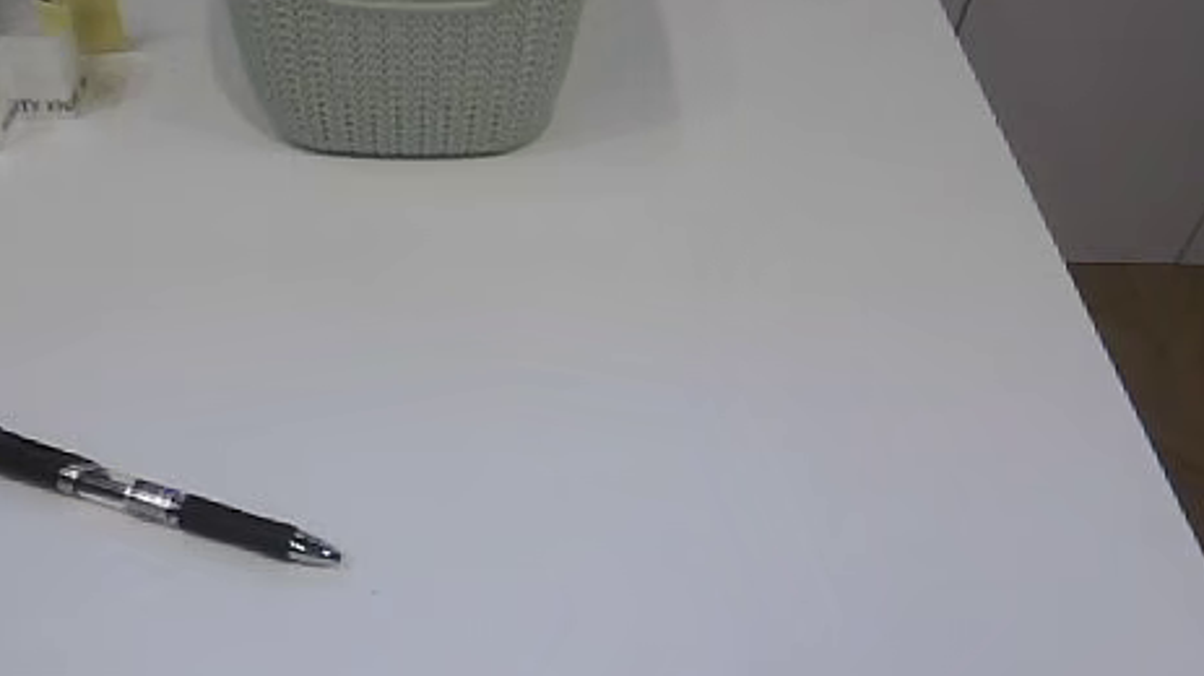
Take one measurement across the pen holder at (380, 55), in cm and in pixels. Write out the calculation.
Real size ≈ 13.2 cm
Edge pixels: (243, 55), (568, 55)
Size in pixels = 568 − 243 = 325 px
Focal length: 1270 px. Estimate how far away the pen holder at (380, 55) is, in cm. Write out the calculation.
Distance from the camera = focal length × real size / size in pixels = 1270 × 13.2 / 325 = 51.6 cm
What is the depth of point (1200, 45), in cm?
141.4
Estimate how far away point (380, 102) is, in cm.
52.1
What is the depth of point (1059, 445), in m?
0.474
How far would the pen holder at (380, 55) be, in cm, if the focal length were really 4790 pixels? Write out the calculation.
Distance from the camera = focal length × real size / size in pixels = 4790 × 13.2 / 325 = 194.5 cm
